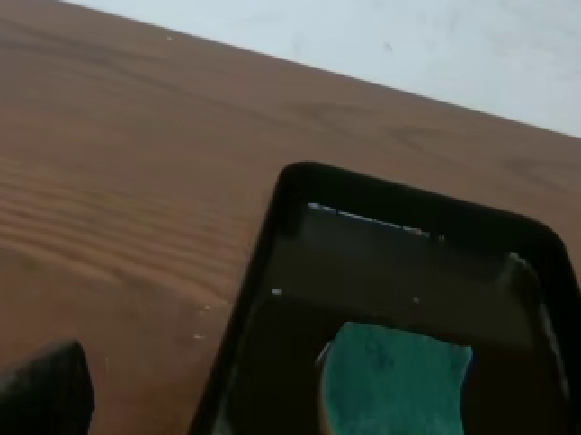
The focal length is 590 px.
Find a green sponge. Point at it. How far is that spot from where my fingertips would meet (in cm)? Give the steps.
Where the fingertips would meet: pixel (365, 375), depth: about 9.5 cm
Green sponge: pixel (394, 371), depth: about 26.4 cm
Forward = object depth - fingertip depth = 26.4 - 9.5 = 16.9 cm
Right of the fingertips: about 1.2 cm
Down from the fingertips: about 5.8 cm
Distance = sqrt(forward^2 + right^2 + down^2) = sqrt(16.9^2 + 1.2^2 + 5.8^2) = 17.9 cm
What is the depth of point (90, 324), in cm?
28.1
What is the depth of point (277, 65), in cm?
58.8
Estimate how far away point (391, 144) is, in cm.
51.2
